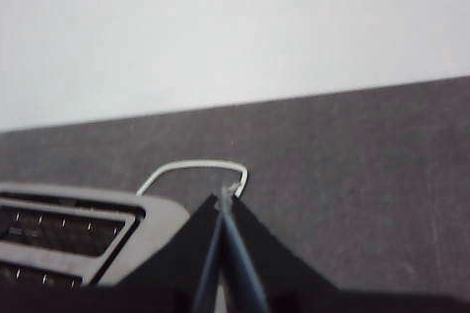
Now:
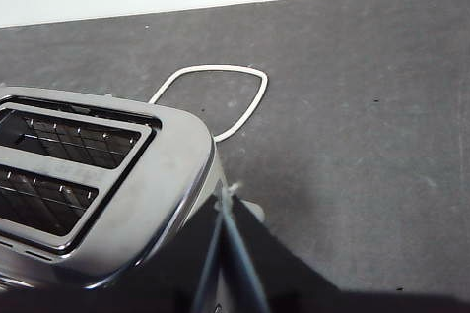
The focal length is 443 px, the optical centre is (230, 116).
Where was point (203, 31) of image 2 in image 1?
[185, 130]
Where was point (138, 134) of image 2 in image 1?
[122, 223]
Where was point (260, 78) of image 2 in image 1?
[240, 173]
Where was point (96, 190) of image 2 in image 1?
[79, 278]
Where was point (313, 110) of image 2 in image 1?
[293, 202]
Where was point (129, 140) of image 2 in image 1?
[113, 230]
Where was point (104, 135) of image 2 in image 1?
[89, 226]
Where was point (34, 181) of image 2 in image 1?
[18, 274]
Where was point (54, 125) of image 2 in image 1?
[39, 219]
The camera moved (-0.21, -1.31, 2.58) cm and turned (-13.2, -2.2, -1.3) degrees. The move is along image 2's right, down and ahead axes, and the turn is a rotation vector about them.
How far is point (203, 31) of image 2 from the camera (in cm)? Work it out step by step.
Match in image 1: (185, 130)
Lens distortion: small
Corrected for the turn = (185, 130) rotated by (13.2, 2.2, 1.3) degrees = (202, 26)
Disparity in y = 26 − 31 = -5 px, too small to triangulate
Depth by eye ≈ 76.0 cm
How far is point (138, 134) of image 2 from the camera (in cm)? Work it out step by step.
Match in image 1: (122, 223)
Lens distortion: small
Corrected for the turn = (122, 223) rotated by (13.2, 2.2, 1.3) degrees = (141, 116)
Disparity in y = 116 − 134 = -18 px
Pixels from centre = 116 − 116 = 0 px
Depth = (focal length × move down − pixels from centre × move ahead) / disparity = (443 × (-1.31) − 0 × 2.58) / (-18) = (-580.33 − 0) / (-18) = -580.33 / (-18) = 32.2 cm
